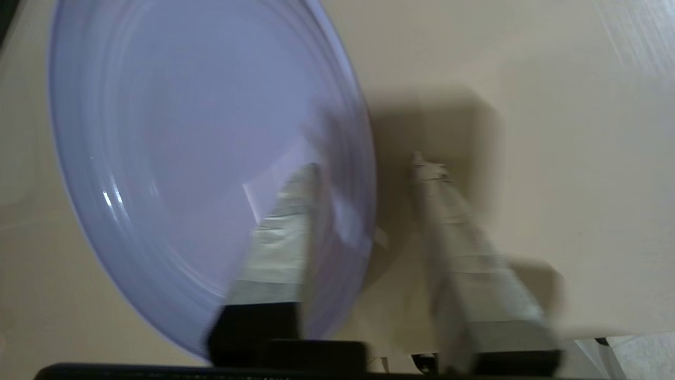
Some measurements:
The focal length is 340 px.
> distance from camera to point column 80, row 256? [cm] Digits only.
26.1
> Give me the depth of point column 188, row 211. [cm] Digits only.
21.3
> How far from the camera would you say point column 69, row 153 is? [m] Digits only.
0.199
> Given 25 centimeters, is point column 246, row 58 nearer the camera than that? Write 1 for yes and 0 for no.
1
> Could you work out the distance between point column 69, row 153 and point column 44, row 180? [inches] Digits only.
3.5
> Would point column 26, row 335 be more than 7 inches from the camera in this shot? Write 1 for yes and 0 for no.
1
